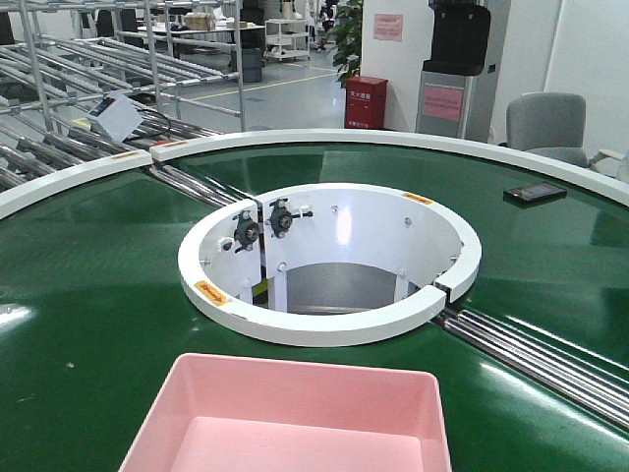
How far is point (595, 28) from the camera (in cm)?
284.5
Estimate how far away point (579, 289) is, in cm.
93.6
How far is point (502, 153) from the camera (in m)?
1.568
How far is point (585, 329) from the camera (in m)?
0.823
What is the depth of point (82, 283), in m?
0.947
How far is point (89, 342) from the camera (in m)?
0.800
